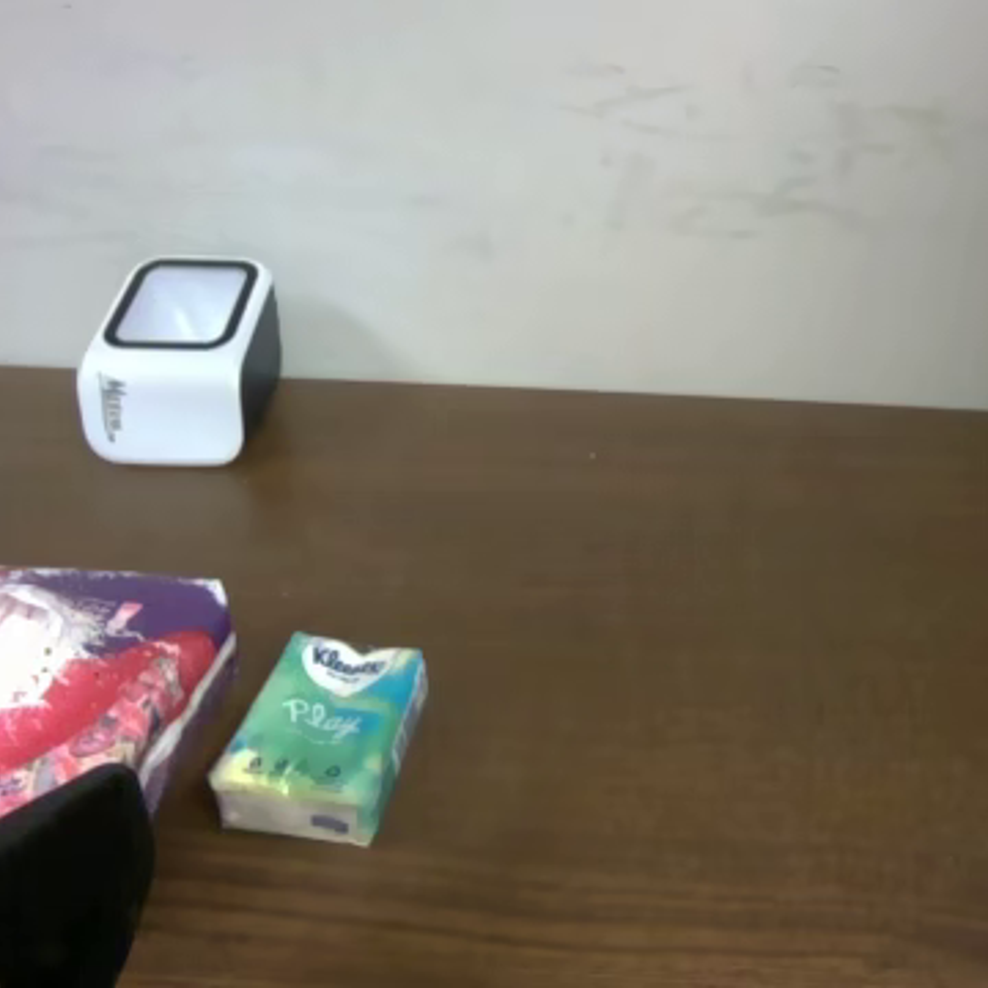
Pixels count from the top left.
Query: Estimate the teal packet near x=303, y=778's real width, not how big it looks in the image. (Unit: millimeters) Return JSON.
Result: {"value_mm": 55}
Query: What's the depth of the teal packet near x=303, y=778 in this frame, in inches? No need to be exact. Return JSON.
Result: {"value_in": 11}
